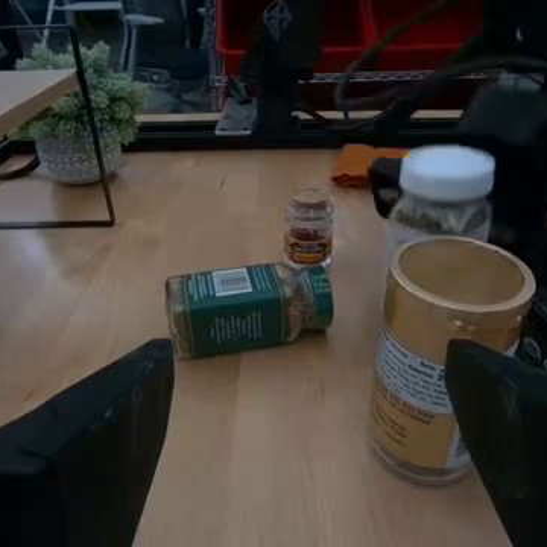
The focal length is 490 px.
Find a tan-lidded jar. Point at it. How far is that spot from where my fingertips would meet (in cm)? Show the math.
Where the fingertips would meet: at (313, 364), depth ≈ 11.0 cm
Tan-lidded jar: at (458, 283), depth ≈ 22.5 cm
Forward = object depth - fingertip depth = 22.5 - 11.0 = 11.5 cm
Right of the fingertips ≈ 7.7 cm
Down from the fingertips ≈ -1.7 cm
Straight-line distance = √(forward² + right² + down²) = √(11.5² + 7.7² + (-1.7)²) = 13.9 cm
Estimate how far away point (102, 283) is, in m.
0.403
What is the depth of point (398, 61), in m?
1.837
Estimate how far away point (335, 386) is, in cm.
30.1
